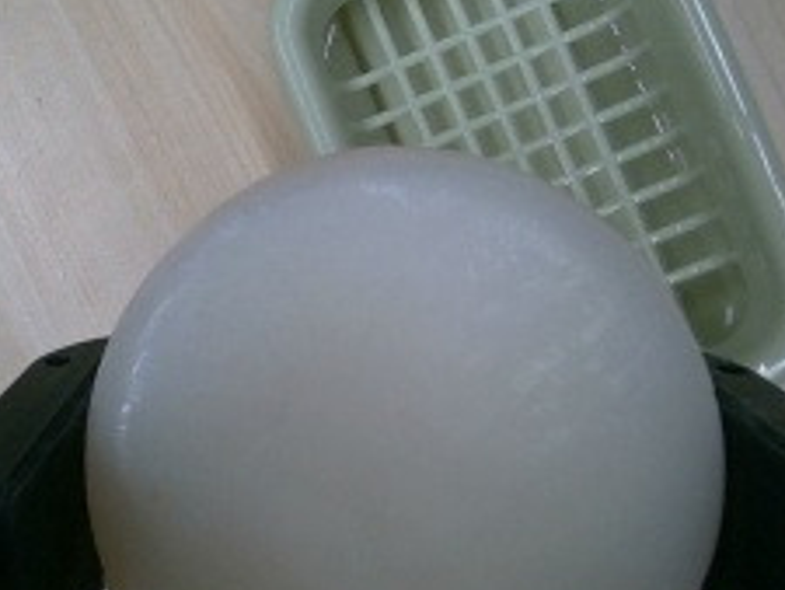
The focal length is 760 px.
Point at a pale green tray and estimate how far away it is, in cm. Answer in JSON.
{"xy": [500, 33], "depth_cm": 17.1}
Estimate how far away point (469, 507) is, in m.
0.07
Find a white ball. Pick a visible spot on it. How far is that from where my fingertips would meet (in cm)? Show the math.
Where the fingertips would meet: pixel (365, 372), depth: about 11.2 cm
White ball: pixel (406, 455), depth: about 7.2 cm
Forward = object depth - fingertip depth = 7.2 - 11.2 = -4.0 cm
Right of the fingertips: about 0.1 cm
Down from the fingertips: about 0.6 cm
Distance = sqrt(forward^2 + right^2 + down^2) = sqrt((-4.0)^2 + 0.1^2 + 0.6^2) = 4.0 cm
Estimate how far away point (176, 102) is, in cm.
19.4
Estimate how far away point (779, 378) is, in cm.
14.9
